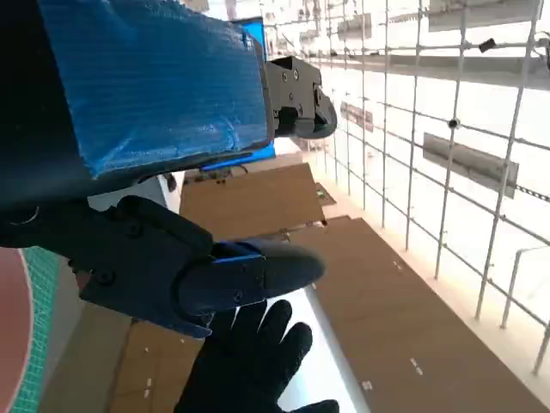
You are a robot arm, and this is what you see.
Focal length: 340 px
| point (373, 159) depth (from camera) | 160.6 inches |
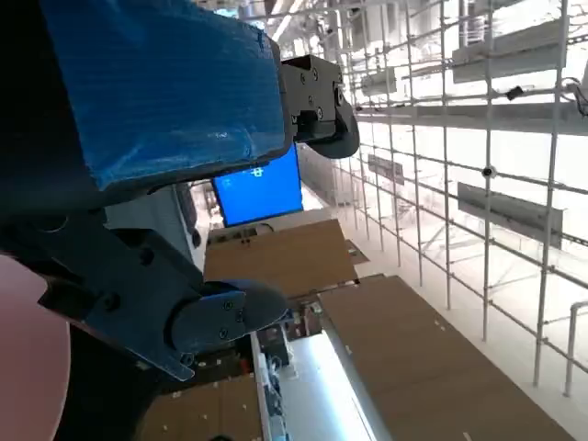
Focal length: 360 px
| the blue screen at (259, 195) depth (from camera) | 54.6 inches |
